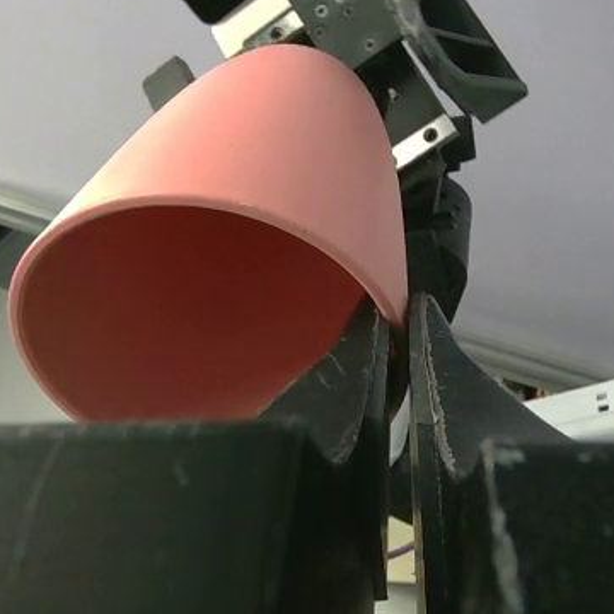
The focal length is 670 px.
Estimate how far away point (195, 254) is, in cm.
18.1
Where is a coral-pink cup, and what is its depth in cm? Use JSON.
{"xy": [217, 253], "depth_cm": 18.8}
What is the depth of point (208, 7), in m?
0.31
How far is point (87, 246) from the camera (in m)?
0.14
